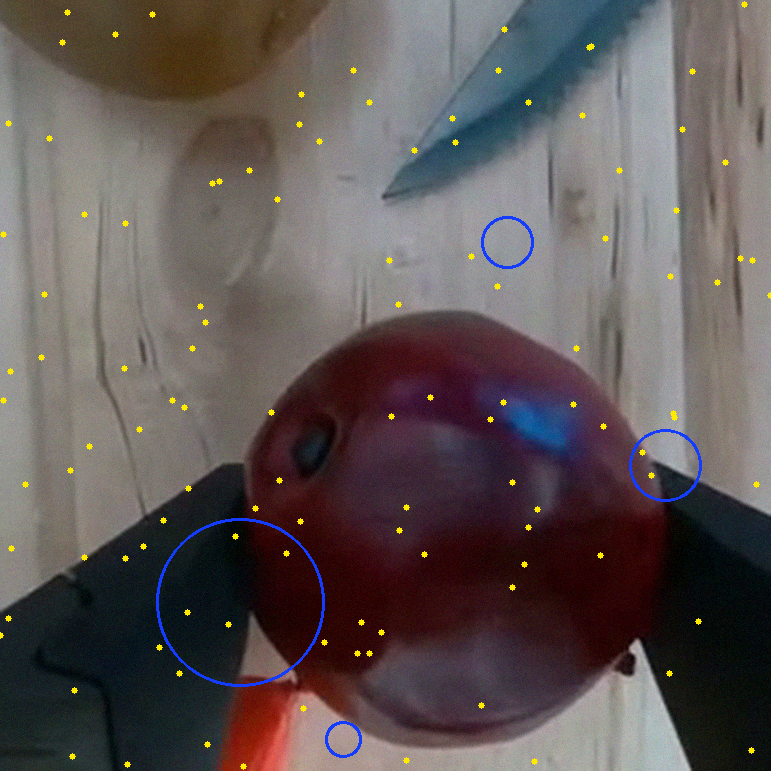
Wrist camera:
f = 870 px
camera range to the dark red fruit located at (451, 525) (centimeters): 8.5
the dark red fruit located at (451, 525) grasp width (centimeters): 4.4
